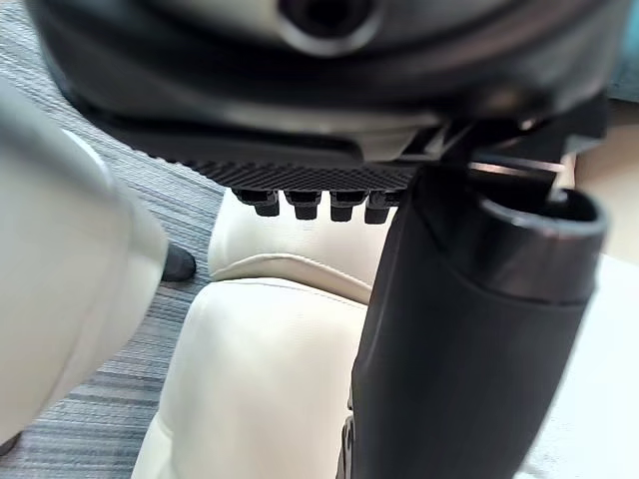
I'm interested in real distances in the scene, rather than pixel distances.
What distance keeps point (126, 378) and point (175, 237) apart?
250 millimetres

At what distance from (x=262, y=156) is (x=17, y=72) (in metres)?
0.68

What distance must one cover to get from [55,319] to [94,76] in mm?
157

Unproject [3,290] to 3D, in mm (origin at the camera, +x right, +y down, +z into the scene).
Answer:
(-156, 17, 138)

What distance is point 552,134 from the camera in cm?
5.1

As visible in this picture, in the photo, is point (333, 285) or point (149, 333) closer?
point (333, 285)

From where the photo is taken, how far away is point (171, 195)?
1.818ft

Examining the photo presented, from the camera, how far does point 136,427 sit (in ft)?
1.61

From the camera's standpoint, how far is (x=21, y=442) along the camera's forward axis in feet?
1.38

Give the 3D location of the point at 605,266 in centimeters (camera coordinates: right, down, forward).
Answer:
(28.9, 1.3, 31.4)

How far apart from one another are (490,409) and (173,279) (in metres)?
0.57

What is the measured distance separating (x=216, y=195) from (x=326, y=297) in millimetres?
431

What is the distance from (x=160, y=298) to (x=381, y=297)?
56.1 cm

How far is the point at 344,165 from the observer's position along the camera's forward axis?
63 millimetres

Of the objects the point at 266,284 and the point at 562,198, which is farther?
the point at 266,284

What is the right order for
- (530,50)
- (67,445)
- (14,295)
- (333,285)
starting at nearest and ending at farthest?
1. (530,50)
2. (14,295)
3. (333,285)
4. (67,445)

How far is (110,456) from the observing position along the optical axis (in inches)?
18.50

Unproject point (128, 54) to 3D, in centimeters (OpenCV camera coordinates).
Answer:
(-3.1, -3.0, 4.5)

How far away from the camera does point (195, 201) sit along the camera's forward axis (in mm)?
573

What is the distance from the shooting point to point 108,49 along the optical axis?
44 millimetres

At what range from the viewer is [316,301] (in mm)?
263

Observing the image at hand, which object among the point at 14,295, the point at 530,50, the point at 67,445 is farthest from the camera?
the point at 67,445
